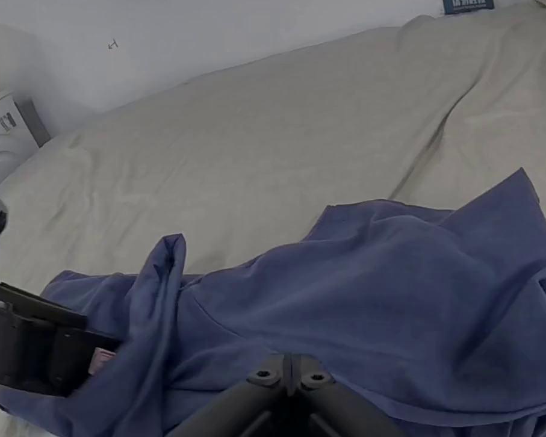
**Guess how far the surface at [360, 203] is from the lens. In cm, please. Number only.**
26.4

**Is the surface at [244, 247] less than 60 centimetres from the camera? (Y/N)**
Y

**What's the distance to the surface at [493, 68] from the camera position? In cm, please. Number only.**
37.9

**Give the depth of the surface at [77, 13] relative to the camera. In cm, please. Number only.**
109.8

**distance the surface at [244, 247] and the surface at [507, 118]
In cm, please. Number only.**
29.7

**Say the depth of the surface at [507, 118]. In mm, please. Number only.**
291

